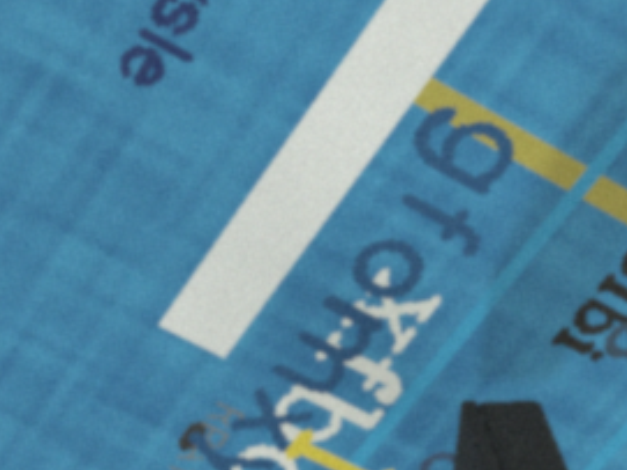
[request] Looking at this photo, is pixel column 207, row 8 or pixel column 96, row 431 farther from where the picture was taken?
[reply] Pixel column 96, row 431
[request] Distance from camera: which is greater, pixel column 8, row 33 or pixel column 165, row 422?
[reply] Pixel column 165, row 422
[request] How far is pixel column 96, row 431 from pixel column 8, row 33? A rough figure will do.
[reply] About 5 centimeters
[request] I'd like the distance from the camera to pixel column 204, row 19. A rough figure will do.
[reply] About 14 centimeters
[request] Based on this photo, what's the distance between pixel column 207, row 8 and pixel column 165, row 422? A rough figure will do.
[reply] About 5 centimeters
